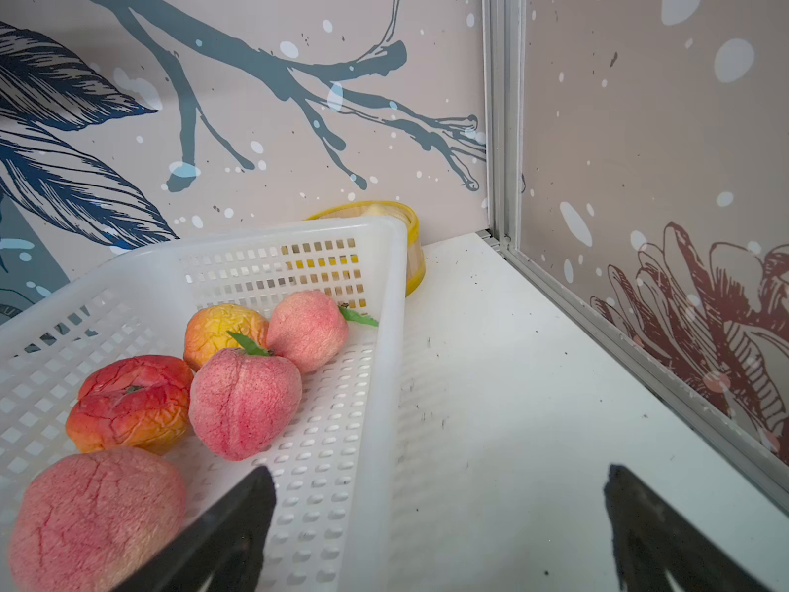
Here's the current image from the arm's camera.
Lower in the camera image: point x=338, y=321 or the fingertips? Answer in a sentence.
In the camera image, the fingertips appear lower than point x=338, y=321.
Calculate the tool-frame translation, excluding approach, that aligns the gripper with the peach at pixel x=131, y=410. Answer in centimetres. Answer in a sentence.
The gripper should go 19.7cm to the left and 6.9cm down.
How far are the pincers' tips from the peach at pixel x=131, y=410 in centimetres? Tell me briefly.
roughly 22.9cm
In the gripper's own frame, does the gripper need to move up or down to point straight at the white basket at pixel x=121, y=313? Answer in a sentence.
It's down.
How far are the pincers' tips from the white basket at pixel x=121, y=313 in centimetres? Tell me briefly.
roughly 32.3cm
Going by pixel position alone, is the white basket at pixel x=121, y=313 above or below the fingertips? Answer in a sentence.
In the photo, the white basket at pixel x=121, y=313 is above the fingertips.
